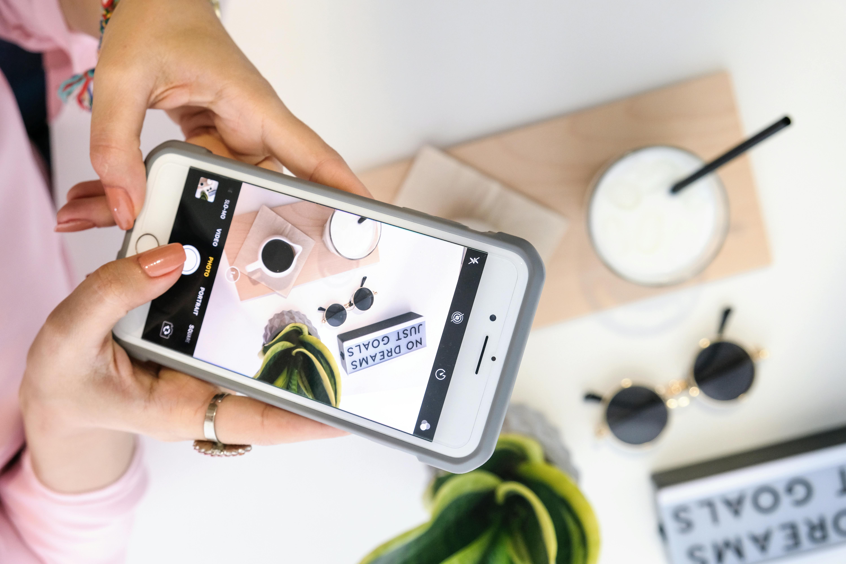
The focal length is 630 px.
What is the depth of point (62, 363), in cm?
25.4
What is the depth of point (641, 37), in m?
0.370
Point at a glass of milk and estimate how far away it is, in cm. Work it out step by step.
Pixel: (656, 216)
Opposite edges: (594, 189), (721, 244)
Size in the image = √((721 − 594)² + (244 − 189)²) = 138 px
Actual size ≈ 7.6 cm
Depth = focal length × actual size / size in the image = 630 × 7.6 / 138 = 34.7 cm
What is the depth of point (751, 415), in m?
0.378
